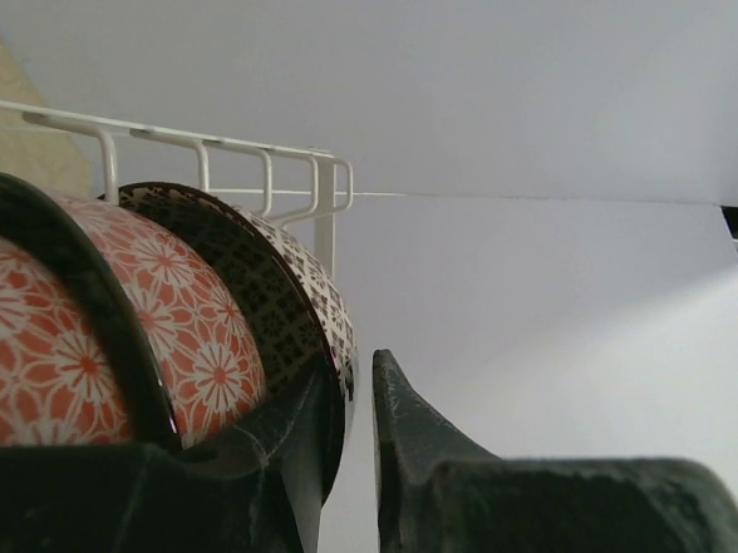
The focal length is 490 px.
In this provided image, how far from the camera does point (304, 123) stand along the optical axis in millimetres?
466

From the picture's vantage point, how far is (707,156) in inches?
23.52

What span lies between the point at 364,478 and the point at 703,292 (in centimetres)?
59.0

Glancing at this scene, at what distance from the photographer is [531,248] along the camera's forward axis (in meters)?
0.676

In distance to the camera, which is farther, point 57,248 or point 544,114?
point 544,114

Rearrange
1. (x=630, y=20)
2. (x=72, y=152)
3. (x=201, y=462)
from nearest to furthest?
(x=201, y=462)
(x=630, y=20)
(x=72, y=152)

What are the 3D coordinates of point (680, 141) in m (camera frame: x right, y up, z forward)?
(0.363, 0.157, 0.554)

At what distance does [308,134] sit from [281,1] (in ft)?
0.561

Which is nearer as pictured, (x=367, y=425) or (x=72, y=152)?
(x=72, y=152)

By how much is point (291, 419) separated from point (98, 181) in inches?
21.06

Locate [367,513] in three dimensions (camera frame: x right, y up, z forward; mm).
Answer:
(-2, -263, 538)

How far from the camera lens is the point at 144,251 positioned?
0.095 meters

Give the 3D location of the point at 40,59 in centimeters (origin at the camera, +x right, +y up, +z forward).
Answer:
(-23.2, 15.4, 34.7)

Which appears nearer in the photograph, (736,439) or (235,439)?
(235,439)

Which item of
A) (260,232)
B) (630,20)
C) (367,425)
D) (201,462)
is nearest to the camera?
(201,462)

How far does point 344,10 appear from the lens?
33.1 cm

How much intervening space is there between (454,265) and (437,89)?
266mm

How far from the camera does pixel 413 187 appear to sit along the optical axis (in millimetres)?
630

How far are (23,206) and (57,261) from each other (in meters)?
0.014

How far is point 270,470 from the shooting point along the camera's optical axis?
0.063m

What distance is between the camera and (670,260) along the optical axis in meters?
0.735

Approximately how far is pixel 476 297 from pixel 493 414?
148 mm

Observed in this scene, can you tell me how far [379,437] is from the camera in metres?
0.082
